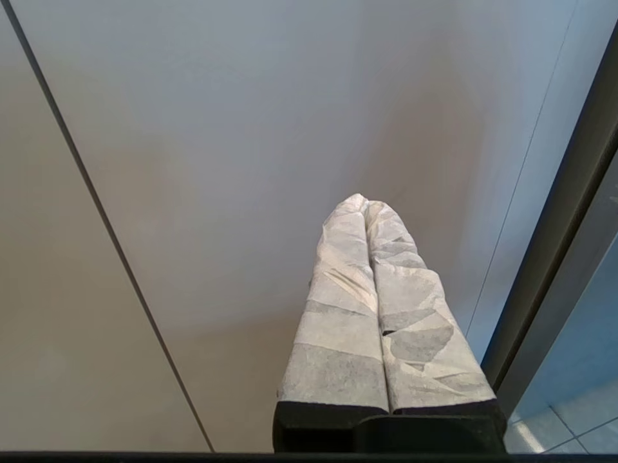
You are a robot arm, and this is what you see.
Compute the depth of the surface at (262,381) in camera coordinates.
Answer:
That's 23.7 inches.
How far back from the lens is the surface at (613,230)?
Answer:
The camera is 20.3 inches from the surface at (613,230).
From the camera, how far is the surface at (498,278)?
Answer:
25.4 inches, roughly.
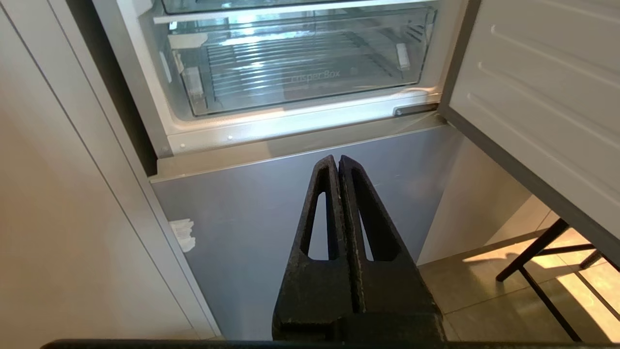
Compute the depth of the surface at (202,45) in camera coordinates.
Answer:
That's 18.0 inches.
How far back from the lens is the surface at (125,219)?
Answer:
The camera is 24.5 inches from the surface at (125,219).
From the camera, how far is the surface at (330,42)?
Answer:
20.2 inches, roughly.
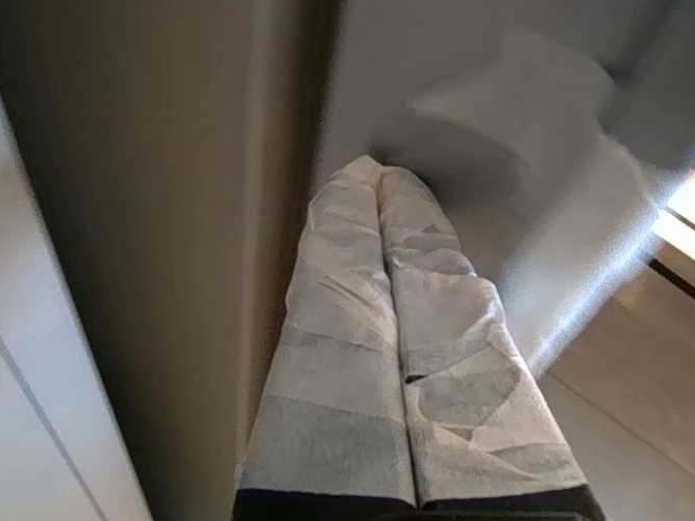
Compute the depth of the surface at (674,461) in camera coordinates.
Answer:
That's 49.9 inches.
How far back from the lens is the surface at (682,233)?
Answer:
The camera is 59.7 inches from the surface at (682,233).
From the camera, how far is the surface at (617,442)?
Answer:
50.3 inches, roughly.
